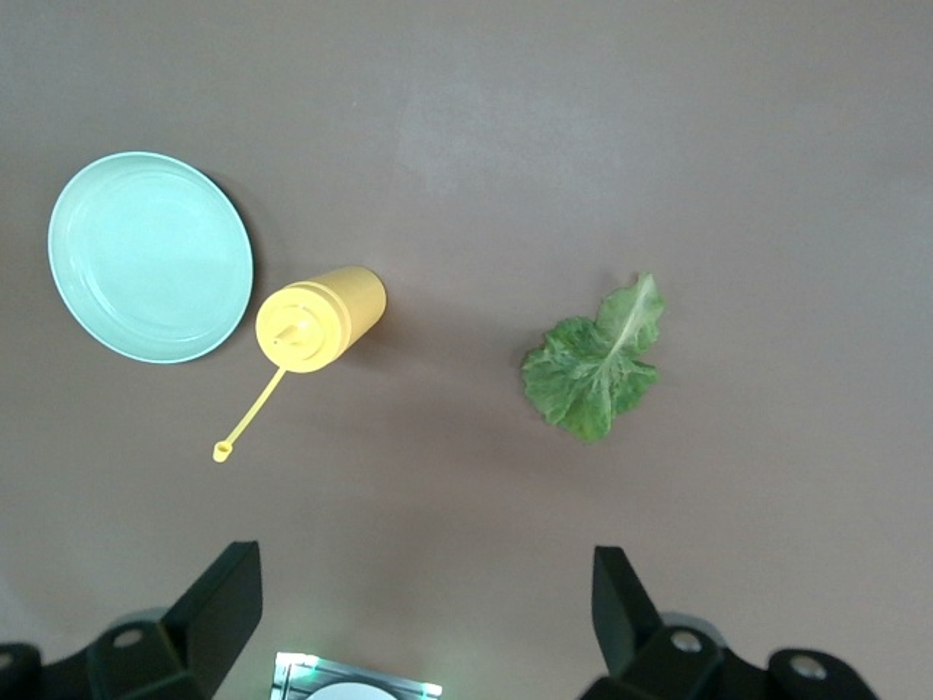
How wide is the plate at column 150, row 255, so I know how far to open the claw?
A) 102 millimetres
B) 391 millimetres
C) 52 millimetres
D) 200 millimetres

D)

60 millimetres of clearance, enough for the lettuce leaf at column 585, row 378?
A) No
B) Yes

A)

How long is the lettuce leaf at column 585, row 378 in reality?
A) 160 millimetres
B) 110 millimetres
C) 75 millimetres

A)

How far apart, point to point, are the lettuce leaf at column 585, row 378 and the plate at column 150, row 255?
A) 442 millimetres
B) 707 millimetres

A)

